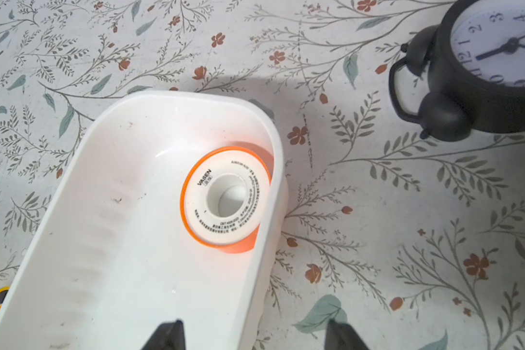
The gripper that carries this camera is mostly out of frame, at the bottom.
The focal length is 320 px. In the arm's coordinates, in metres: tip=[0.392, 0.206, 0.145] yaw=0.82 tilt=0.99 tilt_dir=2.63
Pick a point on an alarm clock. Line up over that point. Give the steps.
Alarm clock: at (506, 55)
Where the gripper would land: (324, 342)
Offset right in the image ≈ 0.135 m
Offset up in the image ≈ 0.153 m
Image right, in the arm's axes = (cos(yaw), sin(yaw)) = (cos(0.82), sin(0.82)) = (0.682, 0.731)
Image up, in the arm's axes = (-sin(yaw), cos(yaw)) = (-0.731, 0.682)
Move = offset right * image right + offset up * image up = 0.135 * (0.682, 0.731) + 0.153 * (-0.731, 0.682) = (-0.020, 0.203) m
Target = tip + move = (0.392, 0.206) + (-0.020, 0.203) = (0.372, 0.409) m
Length of the move = sqrt((-0.020)^2 + 0.203^2) = 0.204 m
Lined up before the move (within 0.02 m)? 0.204 >= 0.02, so no
